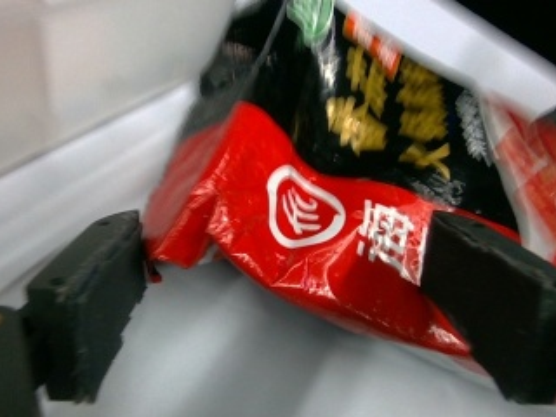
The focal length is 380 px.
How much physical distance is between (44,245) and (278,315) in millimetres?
70

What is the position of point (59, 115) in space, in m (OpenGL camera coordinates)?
(-0.060, 0.026, -0.099)

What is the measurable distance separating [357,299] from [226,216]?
0.04 m

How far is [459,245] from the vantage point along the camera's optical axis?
8.2cm

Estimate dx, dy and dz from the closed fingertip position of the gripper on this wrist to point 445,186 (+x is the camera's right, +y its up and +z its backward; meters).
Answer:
(0.050, 0.014, -0.004)

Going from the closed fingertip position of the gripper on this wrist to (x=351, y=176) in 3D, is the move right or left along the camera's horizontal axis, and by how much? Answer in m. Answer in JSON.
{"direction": "right", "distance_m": 0.019}

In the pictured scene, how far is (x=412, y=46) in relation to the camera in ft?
0.85

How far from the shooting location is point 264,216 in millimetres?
84

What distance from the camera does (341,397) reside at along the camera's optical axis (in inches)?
4.41

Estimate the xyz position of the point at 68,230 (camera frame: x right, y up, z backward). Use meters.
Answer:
(-0.059, -0.006, -0.103)

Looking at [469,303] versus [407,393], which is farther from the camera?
[407,393]

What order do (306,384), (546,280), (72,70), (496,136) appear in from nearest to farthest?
1. (546,280)
2. (72,70)
3. (306,384)
4. (496,136)

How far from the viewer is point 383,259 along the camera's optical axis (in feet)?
0.30

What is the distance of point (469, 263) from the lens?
0.08m

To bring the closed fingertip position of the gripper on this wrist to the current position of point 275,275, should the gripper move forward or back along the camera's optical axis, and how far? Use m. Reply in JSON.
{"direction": "back", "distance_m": 0.034}

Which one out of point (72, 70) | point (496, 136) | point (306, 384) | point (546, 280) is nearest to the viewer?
point (546, 280)

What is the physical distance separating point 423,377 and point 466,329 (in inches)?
2.26

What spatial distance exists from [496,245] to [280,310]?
0.210 ft

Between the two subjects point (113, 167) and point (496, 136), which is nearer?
point (113, 167)

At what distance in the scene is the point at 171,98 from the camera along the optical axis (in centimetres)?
14.5

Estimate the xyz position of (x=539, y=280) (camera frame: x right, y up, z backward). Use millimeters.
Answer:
(43, -12, -66)

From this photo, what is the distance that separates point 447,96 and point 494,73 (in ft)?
0.56

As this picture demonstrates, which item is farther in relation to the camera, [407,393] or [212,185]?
[407,393]

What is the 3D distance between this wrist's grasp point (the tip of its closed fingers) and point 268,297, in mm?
21

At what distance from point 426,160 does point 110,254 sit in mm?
101

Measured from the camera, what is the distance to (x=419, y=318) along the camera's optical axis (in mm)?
90

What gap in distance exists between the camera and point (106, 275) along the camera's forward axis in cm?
6.4
